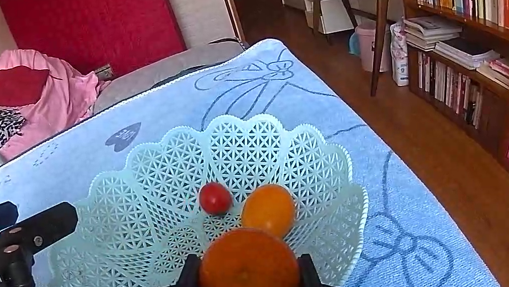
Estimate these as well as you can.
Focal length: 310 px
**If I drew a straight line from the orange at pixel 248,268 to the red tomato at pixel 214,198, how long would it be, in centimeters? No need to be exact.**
Roughly 14 centimeters in a straight line.

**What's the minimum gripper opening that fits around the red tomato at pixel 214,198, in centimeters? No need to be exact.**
About 3 centimeters.

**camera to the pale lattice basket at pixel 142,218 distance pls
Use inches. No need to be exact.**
Around 10 inches.

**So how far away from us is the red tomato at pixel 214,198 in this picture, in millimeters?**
The red tomato at pixel 214,198 sits about 240 millimeters away.

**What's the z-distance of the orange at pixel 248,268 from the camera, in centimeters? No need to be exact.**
Its depth is about 10 centimeters.

